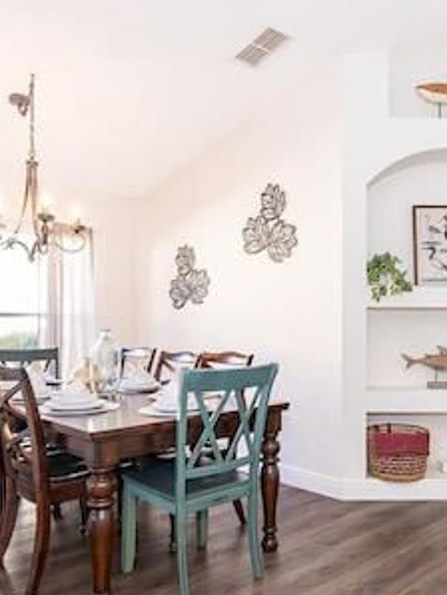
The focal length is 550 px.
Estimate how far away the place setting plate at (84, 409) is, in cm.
243.2
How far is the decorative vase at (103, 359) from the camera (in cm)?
290.2
